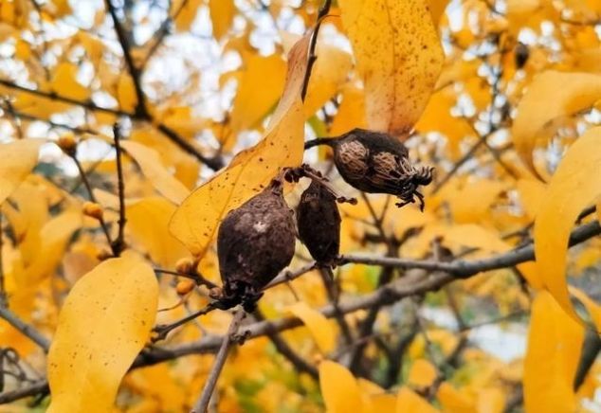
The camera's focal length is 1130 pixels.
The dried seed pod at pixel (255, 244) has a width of 0.02 m.
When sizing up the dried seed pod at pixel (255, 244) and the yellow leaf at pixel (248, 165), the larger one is the yellow leaf.
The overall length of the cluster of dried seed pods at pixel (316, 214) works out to 0.07 m.
